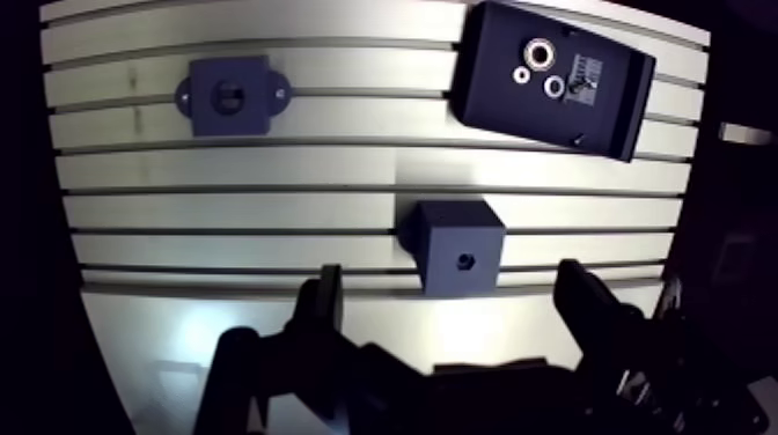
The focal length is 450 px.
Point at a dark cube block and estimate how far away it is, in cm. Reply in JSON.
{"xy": [455, 245], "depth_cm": 41.7}
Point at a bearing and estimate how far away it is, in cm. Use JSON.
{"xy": [540, 53], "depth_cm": 40.7}
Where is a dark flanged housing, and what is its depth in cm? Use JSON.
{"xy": [226, 96], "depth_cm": 40.0}
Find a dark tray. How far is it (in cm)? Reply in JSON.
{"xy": [614, 109], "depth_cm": 43.5}
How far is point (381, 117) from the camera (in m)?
0.43
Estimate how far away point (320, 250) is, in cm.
48.9
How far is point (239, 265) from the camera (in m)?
0.49
